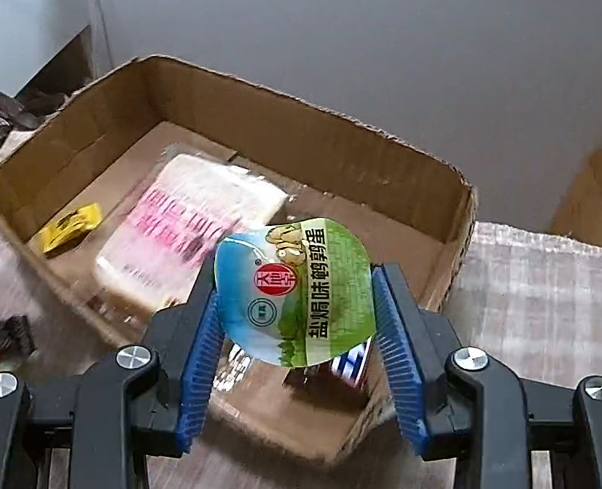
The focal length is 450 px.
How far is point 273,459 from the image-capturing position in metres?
0.21

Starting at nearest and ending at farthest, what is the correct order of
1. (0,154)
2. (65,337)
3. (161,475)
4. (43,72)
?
1. (161,475)
2. (65,337)
3. (0,154)
4. (43,72)

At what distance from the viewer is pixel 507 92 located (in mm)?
633

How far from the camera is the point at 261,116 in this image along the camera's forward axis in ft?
0.94

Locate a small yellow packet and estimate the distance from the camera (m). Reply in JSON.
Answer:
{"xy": [72, 226], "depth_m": 0.267}

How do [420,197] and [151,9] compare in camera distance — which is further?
[151,9]

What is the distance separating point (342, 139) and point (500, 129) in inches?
21.56

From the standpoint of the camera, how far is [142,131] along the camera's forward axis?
1.081 ft

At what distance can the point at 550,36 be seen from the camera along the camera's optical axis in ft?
1.75

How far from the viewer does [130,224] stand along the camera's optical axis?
0.24 meters

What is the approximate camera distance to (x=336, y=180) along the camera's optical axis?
286mm

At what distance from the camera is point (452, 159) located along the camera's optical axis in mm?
773

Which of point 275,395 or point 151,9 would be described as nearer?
point 275,395

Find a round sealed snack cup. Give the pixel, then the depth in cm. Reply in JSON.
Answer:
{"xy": [294, 299], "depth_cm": 11.3}

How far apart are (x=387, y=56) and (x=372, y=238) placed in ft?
1.53

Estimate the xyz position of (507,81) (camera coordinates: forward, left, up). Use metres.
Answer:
(0.615, -0.326, 0.243)

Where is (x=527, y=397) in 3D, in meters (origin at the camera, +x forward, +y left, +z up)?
(0.077, -0.043, -0.032)

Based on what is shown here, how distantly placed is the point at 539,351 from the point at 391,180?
0.455 feet

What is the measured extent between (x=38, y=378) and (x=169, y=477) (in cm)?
9.8
